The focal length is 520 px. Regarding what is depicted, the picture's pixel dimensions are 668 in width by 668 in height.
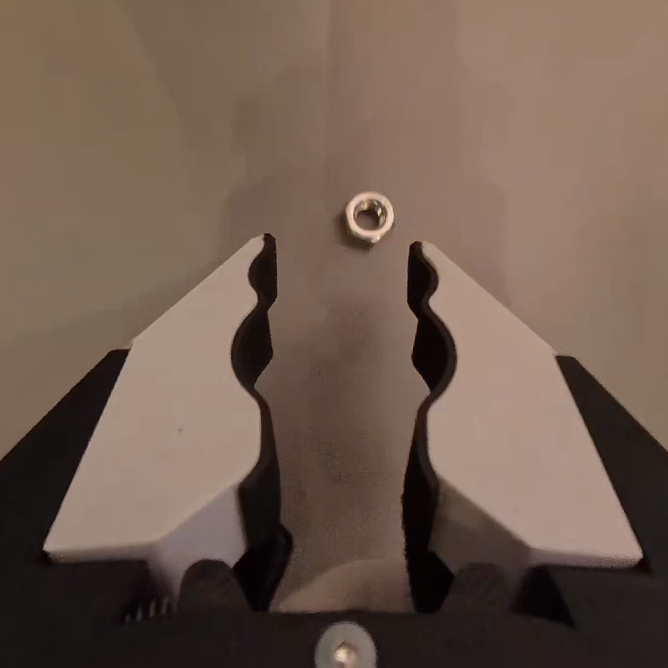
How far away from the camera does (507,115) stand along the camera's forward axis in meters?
0.190

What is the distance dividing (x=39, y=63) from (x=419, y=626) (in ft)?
0.690

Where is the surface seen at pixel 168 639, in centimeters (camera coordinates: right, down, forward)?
(-1.6, 2.9, 5.3)

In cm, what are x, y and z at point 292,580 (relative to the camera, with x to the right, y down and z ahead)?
(-1.2, 7.5, 16.7)

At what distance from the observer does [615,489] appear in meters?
0.071

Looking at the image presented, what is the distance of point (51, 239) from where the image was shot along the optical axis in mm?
174

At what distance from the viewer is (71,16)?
18.3cm

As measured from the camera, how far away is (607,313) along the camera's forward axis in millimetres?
183

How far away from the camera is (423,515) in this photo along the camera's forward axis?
0.252 feet

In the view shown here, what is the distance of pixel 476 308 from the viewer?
10.5 centimetres

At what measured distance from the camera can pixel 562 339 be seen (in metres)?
0.181

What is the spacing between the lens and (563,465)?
7.4 centimetres

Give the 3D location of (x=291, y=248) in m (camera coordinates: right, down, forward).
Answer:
(-0.014, -0.031, 0.179)
